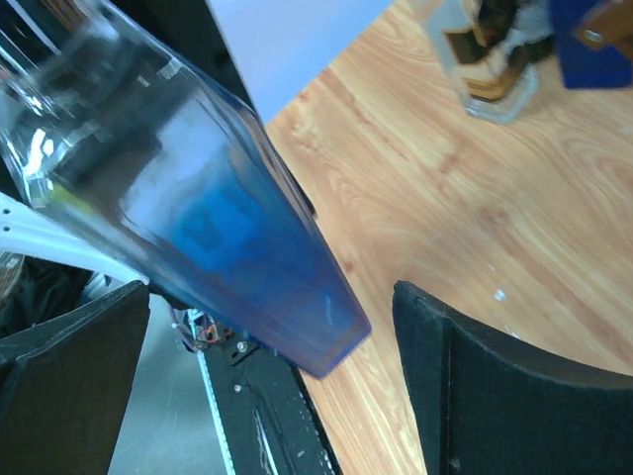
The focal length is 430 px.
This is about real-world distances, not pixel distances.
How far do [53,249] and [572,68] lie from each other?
55.8cm

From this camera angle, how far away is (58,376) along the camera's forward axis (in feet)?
0.28

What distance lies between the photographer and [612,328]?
35.7 cm

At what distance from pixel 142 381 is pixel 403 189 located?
0.48 metres

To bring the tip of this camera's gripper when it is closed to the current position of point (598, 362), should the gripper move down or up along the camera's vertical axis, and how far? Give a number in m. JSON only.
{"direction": "down", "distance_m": 0.081}

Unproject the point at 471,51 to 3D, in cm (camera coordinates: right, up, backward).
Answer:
(14.2, 17.1, -40.0)

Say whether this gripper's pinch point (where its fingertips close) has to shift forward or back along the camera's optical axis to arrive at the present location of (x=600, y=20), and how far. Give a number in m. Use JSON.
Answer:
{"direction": "forward", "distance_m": 0.132}

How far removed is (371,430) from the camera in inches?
16.75

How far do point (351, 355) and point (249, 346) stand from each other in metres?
0.15

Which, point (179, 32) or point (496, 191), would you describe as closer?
point (179, 32)

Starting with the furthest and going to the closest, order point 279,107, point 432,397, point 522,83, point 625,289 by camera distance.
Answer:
point 279,107
point 522,83
point 625,289
point 432,397

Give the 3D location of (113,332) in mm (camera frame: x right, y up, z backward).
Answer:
(-56, -26, -114)

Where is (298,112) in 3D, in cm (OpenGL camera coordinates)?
(-3.2, 20.9, -70.8)

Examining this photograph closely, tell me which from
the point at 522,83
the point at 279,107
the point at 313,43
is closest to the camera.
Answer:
the point at 522,83

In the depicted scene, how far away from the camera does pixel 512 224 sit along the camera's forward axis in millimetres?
436

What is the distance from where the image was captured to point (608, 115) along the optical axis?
429mm

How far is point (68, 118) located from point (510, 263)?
40.1 centimetres

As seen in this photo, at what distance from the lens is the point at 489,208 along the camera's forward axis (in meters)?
0.46

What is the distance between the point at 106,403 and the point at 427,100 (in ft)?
1.78

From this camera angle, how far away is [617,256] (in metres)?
0.38

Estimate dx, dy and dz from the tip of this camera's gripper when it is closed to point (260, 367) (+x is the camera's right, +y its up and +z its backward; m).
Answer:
(-0.054, -0.144, -0.380)

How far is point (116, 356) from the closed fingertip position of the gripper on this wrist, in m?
0.05

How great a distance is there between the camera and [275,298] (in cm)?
20.7

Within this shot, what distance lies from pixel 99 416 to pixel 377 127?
54.4cm

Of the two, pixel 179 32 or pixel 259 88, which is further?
pixel 259 88

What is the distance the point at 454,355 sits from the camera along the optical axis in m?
0.10

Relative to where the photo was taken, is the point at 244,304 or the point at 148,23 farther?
the point at 244,304
